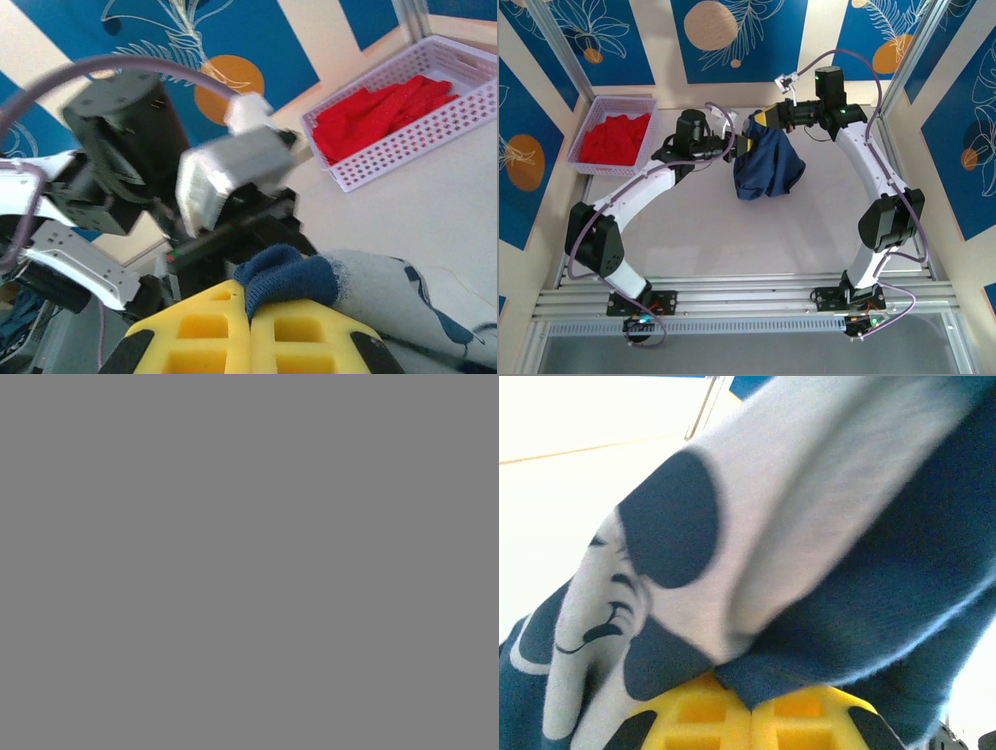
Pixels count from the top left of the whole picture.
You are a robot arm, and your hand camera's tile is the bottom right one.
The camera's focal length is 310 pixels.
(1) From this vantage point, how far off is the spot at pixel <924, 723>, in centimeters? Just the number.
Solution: 8.8
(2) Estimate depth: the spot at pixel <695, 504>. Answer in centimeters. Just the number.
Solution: 6.5
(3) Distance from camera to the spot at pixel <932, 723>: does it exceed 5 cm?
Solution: Yes
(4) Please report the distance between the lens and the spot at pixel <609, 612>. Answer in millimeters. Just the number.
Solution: 83
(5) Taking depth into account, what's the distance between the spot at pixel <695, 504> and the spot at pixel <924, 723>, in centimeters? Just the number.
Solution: 8.9
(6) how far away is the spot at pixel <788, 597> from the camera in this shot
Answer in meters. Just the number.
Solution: 0.066
